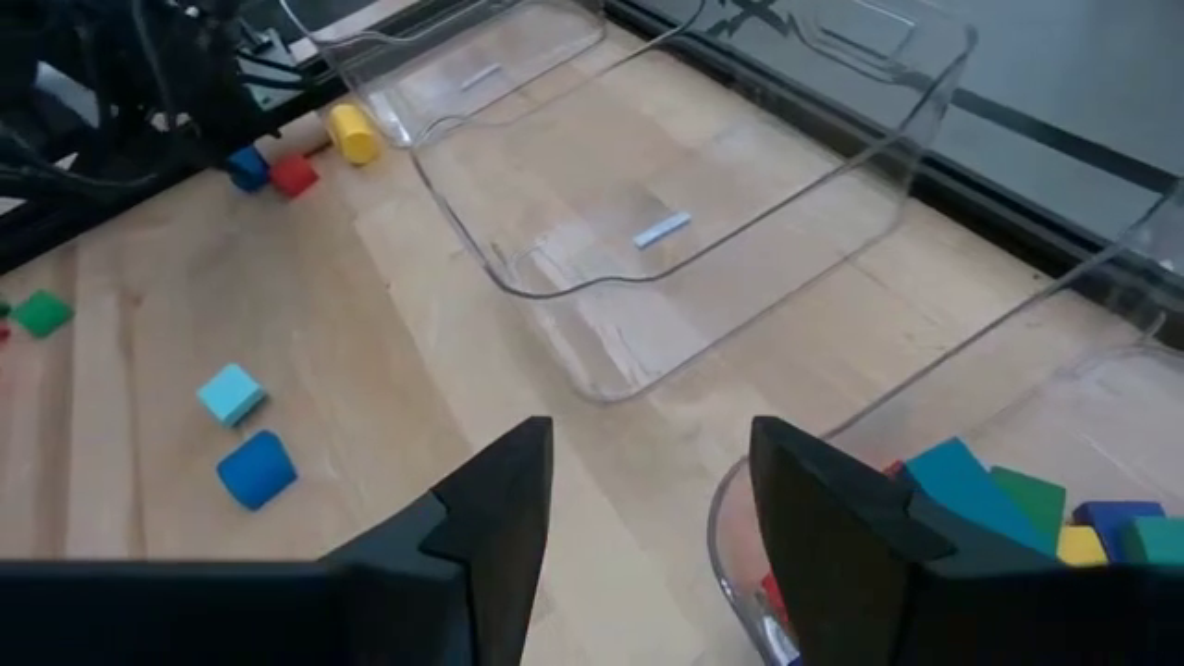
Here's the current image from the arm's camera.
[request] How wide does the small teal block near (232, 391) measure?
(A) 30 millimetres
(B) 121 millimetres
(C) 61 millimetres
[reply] (A)
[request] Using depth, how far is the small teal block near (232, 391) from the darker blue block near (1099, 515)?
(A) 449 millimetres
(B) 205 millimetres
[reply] (A)
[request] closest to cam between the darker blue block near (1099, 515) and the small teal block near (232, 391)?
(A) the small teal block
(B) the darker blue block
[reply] (B)
